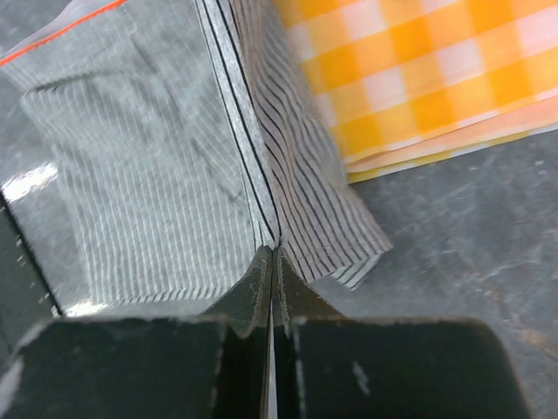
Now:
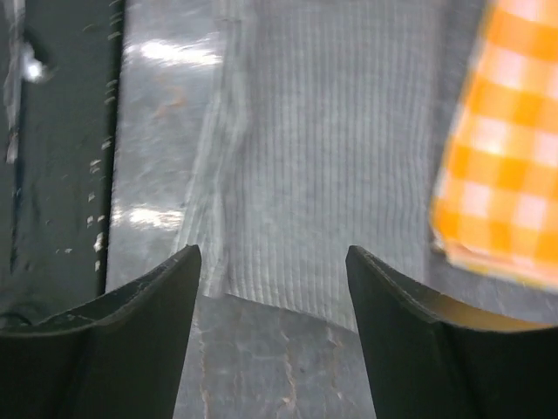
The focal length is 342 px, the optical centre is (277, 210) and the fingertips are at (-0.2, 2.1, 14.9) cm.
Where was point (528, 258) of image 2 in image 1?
[410, 136]
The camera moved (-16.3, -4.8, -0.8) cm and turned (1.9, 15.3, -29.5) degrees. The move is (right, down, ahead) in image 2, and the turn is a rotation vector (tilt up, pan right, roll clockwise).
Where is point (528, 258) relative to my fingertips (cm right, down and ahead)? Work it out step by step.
Match in image 1: (410, 136)
Lens distortion: small
With the camera's turn undone = (410, 136) rotated by (-1.9, -15.3, 29.5) degrees = (330, 200)
Disparity in x = 330 - 528 = -198 px
Pixels from centre = 330 - 277 = 53 px
Depth = (focal length · move right - pixels from centre · move ahead) / disparity = (342 · (-16.3) - 53 · (-0.8)) / (-198) = (-5574.6 - (-42.4)) / (-198) = -5532.2 / (-198) = 27.9 cm
Right of the camera ≈ 20.8 cm
Down from the camera ≈ 4.0 cm
From the fingertips = (right, down, depth) - fingertips = (20.8, 4.0, 27.9) - (-0.2, 2.1, 14.9) = (21.0, 1.9, 13.0) cm
If I closed now, would that point be between the fingertips? no
